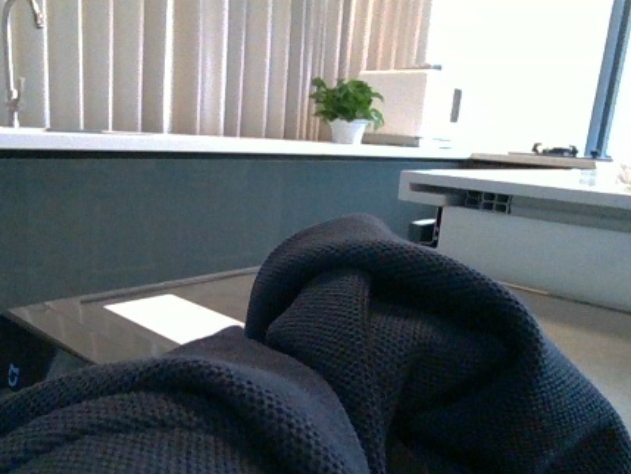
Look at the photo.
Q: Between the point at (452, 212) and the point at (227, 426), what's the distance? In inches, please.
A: 30.3 in
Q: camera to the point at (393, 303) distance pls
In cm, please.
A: 9.1 cm
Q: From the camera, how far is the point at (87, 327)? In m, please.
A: 0.434 m
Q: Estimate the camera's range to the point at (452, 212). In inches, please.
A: 31.7 in
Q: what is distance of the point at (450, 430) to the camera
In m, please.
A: 0.090 m
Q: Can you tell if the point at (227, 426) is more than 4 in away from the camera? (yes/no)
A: no
